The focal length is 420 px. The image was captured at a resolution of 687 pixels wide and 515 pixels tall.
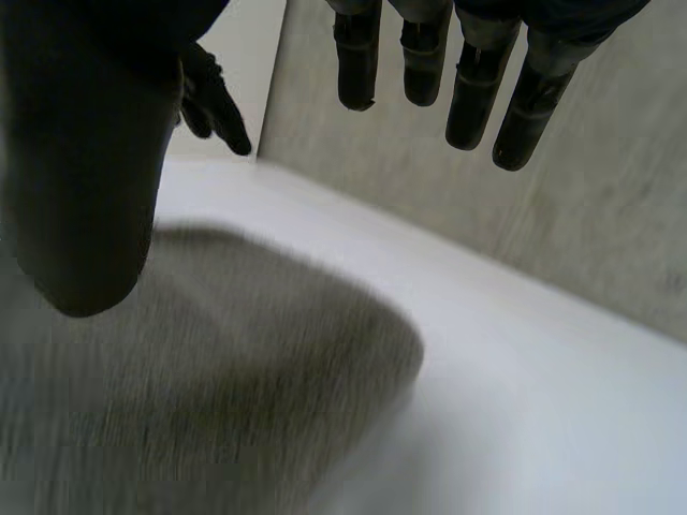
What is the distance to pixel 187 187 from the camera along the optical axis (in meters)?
0.696

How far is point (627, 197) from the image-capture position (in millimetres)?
547

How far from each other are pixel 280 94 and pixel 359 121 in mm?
215

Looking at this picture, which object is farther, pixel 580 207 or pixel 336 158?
pixel 336 158

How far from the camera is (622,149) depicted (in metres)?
0.545

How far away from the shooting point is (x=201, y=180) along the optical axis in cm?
72.9

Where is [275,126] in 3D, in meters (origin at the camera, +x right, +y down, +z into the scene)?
(-0.139, -0.276, 0.913)

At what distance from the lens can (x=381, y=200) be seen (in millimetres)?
773

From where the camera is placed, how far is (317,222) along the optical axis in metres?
0.666

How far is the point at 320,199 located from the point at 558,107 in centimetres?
39.6

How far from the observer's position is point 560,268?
23.90 inches

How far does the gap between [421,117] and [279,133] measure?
33.3 cm

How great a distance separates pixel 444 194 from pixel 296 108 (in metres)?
0.373

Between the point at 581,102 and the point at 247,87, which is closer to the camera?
the point at 581,102

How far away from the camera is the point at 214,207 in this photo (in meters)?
0.653

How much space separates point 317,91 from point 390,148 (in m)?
0.208

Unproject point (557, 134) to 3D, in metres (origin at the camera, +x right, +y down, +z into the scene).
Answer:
(0.305, -0.167, 0.588)

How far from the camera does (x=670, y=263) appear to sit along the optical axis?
1.735 feet

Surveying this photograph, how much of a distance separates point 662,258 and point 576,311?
0.122 m

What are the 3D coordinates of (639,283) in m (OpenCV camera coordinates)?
(0.394, 0.039, 0.552)

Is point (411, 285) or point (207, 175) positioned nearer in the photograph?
point (411, 285)
